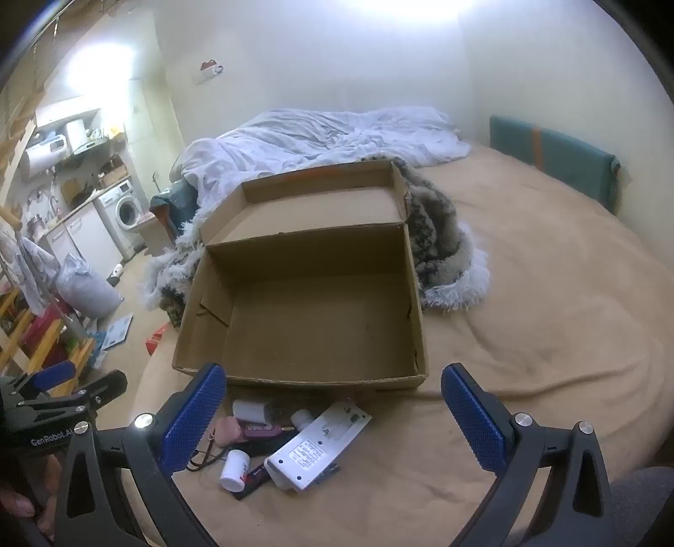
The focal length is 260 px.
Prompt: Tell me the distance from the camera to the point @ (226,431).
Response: Approx. 27.2 centimeters

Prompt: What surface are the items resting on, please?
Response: A bed with a tan cover

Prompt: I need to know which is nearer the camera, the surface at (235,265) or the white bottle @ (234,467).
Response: The white bottle @ (234,467)

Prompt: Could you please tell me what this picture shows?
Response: An open, empty cardboard box sits on a bed behind a small pile of assorted items, with gripper jaws with blue pads in the foreground.

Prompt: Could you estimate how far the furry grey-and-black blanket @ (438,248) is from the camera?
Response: Approx. 41.5 centimeters

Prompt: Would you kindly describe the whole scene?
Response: Gripper jaws with blue pads reach towards a tan-covered bed, where an open cardboard box stands behind a pile of small items, including a white power strip or similar device. Rumpled white bedding and a furry blanket lie behind the box. To the left, there are wooden stairs and a kitchen area with a washing machine.

